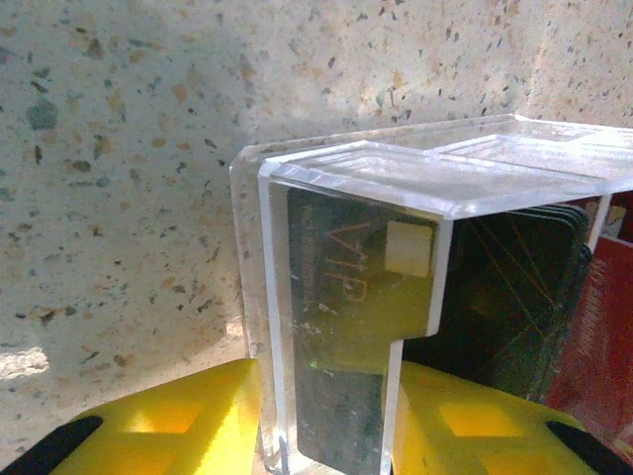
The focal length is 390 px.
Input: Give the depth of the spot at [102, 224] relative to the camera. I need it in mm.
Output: 76 mm
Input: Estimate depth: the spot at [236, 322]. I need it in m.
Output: 0.100 m
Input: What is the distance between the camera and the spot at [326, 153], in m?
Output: 0.090 m
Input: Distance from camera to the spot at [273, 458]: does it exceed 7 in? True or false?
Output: false
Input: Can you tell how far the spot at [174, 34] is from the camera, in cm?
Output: 7.0 cm
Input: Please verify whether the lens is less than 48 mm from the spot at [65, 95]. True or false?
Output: false
